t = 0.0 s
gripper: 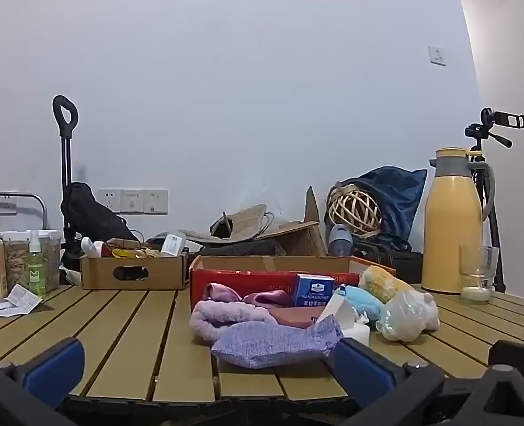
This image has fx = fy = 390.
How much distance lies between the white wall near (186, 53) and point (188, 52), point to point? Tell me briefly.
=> Around 0.01 m, point to point.
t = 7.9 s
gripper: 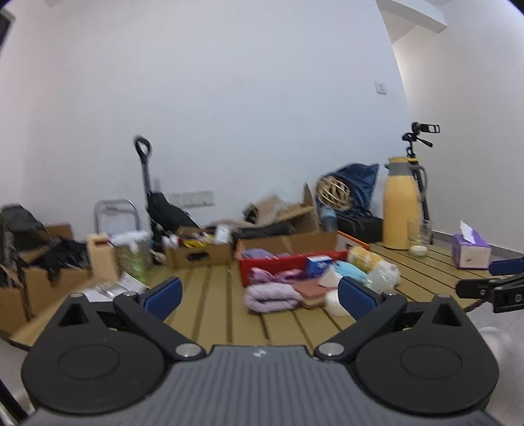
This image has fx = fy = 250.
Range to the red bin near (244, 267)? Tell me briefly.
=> 0.54 m from the camera.
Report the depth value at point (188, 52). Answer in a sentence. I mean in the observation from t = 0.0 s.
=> Point (188, 52) sits about 1.35 m away.
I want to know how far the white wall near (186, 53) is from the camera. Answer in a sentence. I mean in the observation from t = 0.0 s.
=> I'd estimate 1.35 m.
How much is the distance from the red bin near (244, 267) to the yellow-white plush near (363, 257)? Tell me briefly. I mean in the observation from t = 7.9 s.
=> approx 0.27 m
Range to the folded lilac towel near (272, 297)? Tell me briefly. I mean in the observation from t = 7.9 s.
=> 0.42 m, roughly.
